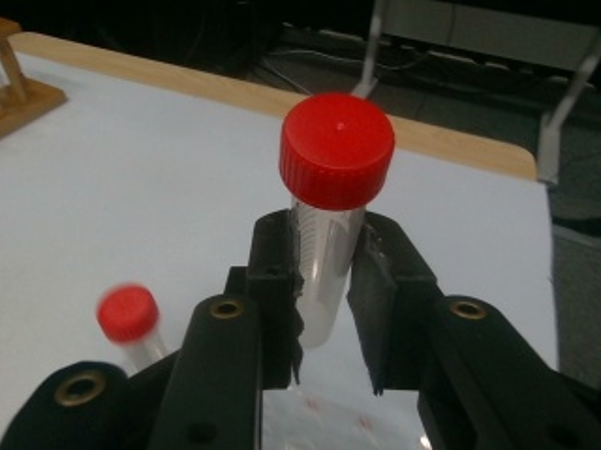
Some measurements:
Query: How far does the red screw cap located at (333, 188) lie from the point of view of this shot?
A. 12 cm
B. 3 cm
C. 6 cm
Result: C
Query: What depth would a depth sensor at the camera report for the surface at (2, 306)?
A. 15 cm
B. 28 cm
Result: B
Query: Is it the case that the surface at (216, 280) is closer to the camera than the surface at (213, 210)?
A. No
B. Yes
Result: B
Query: How far is the surface at (273, 19) from me, looking through this camera?
A. 112 cm
B. 67 cm
C. 316 cm
D. 189 cm
Result: D
Query: Depth of the surface at (355, 383) from the viewer?
A. 26 cm
B. 14 cm
C. 49 cm
D. 8 cm
Result: A
